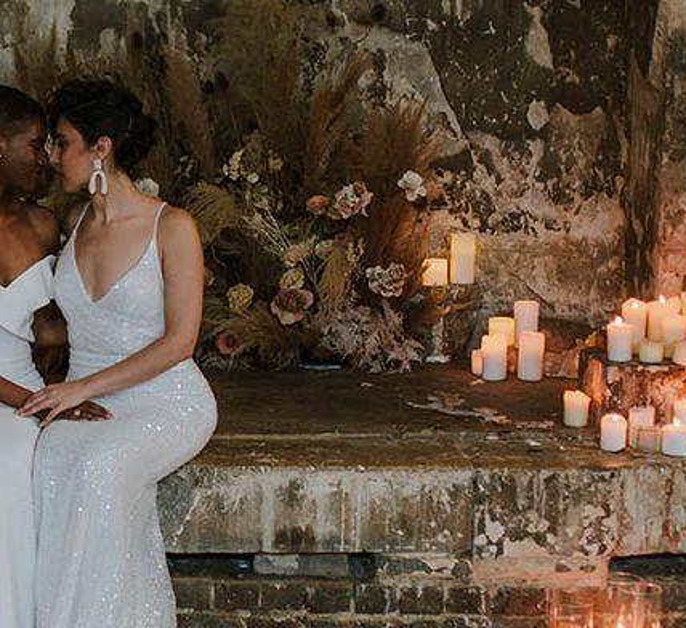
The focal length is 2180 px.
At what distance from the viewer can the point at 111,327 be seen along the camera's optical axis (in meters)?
5.88

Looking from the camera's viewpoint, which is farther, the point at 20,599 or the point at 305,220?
the point at 305,220

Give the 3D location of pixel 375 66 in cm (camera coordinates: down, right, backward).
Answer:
(-88, 12, -773)

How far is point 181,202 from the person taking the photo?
7.41 meters

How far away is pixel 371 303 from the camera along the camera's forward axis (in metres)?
7.51

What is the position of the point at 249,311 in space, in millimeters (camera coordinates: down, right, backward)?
(-8, -314, -7302)

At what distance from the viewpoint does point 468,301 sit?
7796 mm

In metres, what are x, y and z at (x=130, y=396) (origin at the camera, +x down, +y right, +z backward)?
(0.22, -0.57, -5.85)

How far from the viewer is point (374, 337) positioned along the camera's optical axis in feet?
24.2

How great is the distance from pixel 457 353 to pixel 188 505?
209cm

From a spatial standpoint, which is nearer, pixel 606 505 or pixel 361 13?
pixel 606 505

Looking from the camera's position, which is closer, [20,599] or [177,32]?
[20,599]

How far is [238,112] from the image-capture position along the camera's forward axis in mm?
7680

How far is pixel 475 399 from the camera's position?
6.95 meters

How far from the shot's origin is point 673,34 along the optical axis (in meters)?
6.91

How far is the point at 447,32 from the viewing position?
7.73 m

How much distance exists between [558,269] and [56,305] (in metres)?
2.28

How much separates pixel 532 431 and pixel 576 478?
472 millimetres

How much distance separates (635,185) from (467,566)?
2011mm

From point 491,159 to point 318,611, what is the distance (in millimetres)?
2364

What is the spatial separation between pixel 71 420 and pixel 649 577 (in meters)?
1.68
